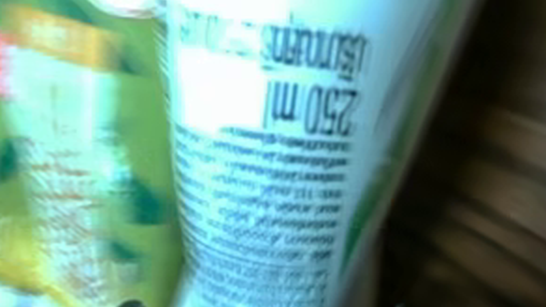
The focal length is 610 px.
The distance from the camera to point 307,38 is 78 millimeters.
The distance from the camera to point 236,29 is 80 millimeters.
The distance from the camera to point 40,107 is 124 millimeters.
